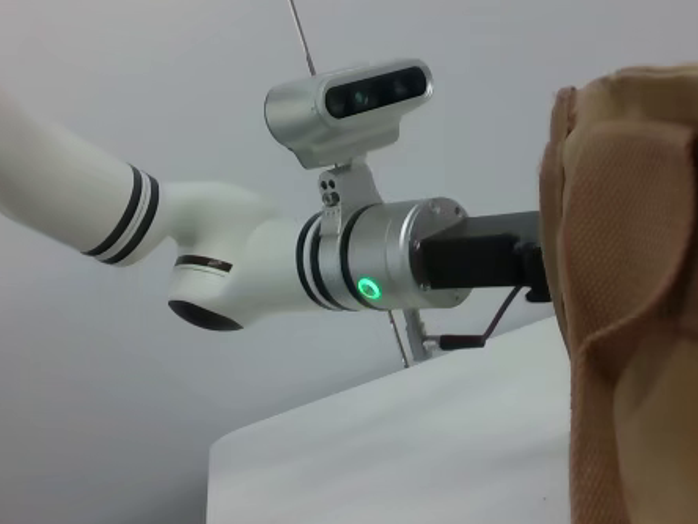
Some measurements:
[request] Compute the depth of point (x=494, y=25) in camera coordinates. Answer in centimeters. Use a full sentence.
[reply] Along the camera's viewing axis, point (x=494, y=25) is 85.1 cm out.
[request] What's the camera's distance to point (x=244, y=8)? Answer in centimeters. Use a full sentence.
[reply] The z-distance from the camera to point (x=244, y=8) is 82.1 cm.
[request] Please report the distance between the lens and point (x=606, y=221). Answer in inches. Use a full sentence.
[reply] In this image, the depth of point (x=606, y=221) is roughly 10.9 in.
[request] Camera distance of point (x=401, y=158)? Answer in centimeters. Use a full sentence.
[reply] Point (x=401, y=158) lies at roughly 85.4 cm from the camera.
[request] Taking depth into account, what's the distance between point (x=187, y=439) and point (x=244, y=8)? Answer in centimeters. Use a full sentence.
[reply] The 3D distance between point (x=187, y=439) and point (x=244, y=8) comes to 38.4 cm.
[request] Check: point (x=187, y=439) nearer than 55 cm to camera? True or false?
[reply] false
